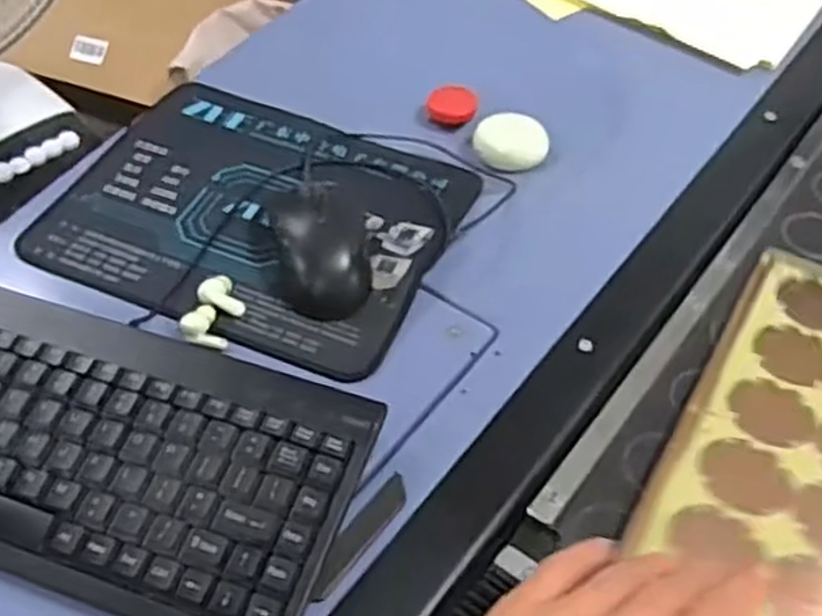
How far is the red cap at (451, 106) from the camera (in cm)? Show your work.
Opposite edges: (424, 106), (478, 106)
True size ≈ 4.4 cm
Apparent size = 478 − 424 = 54 px
Focal length ≈ 870 px
Depth = focal length × true size ÷ apparent size = 870 × 4.4 ÷ 54 = 70.9 cm
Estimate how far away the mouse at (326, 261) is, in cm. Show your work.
Opposite edges: (320, 182), (320, 320)
True size ≈ 8.5 cm
Apparent size = 320 − 182 = 138 px
Depth = focal length × true size ÷ apparent size = 870 × 8.5 ÷ 138 = 53.6 cm
